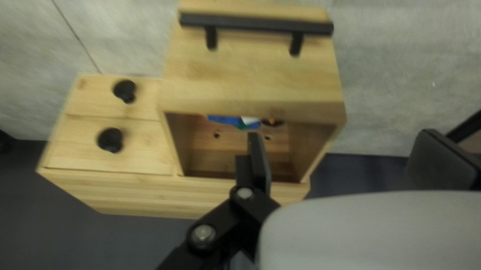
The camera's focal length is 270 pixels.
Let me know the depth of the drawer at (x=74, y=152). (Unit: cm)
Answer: around 33.9 centimetres
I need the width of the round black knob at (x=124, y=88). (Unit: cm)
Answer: around 2.9 centimetres
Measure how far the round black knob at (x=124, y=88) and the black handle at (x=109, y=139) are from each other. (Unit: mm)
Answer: around 76 millimetres
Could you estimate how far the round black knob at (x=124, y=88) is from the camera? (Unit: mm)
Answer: around 361 millimetres
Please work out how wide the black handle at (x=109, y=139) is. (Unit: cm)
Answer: around 2.8 centimetres
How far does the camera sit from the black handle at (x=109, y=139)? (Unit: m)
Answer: around 0.326 metres
